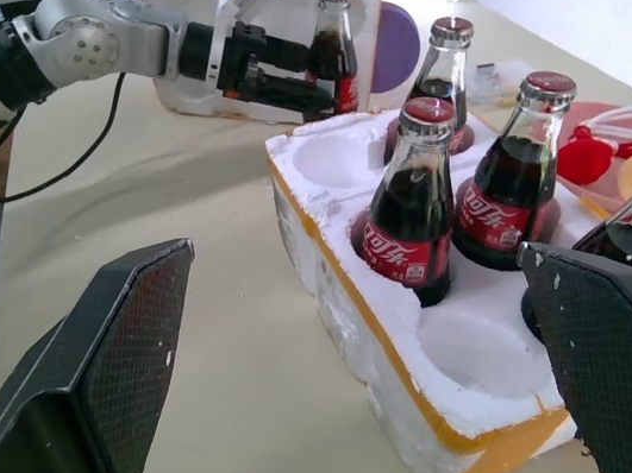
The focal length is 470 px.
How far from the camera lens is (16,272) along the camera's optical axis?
38.8 centimetres

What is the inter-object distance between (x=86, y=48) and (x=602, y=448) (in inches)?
15.58

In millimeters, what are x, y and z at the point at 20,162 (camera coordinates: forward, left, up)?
(494, 325, 82)

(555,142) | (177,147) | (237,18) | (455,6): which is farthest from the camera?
(455,6)

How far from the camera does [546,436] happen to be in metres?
0.245

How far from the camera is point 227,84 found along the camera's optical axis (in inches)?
15.74

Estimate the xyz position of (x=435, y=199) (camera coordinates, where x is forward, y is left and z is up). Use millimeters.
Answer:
(256, -64, 20)

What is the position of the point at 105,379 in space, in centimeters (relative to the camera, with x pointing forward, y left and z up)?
(6.1, 2.8, -1.9)

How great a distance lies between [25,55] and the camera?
34.1 cm

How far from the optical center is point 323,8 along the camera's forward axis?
41.2 cm

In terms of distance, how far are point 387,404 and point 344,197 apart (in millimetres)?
134

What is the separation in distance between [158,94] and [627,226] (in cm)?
49.4

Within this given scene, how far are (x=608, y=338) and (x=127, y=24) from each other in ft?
1.272

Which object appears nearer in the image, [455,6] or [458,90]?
[458,90]

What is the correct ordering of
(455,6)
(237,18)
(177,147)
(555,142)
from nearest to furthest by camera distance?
(555,142), (237,18), (177,147), (455,6)

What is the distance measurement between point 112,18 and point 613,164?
49.3 centimetres

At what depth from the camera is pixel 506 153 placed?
0.920ft

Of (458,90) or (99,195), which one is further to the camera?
(99,195)

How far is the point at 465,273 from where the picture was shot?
0.307 metres

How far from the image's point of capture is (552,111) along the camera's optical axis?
0.855ft

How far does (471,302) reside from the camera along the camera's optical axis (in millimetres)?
292

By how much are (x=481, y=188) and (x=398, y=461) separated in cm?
17.5
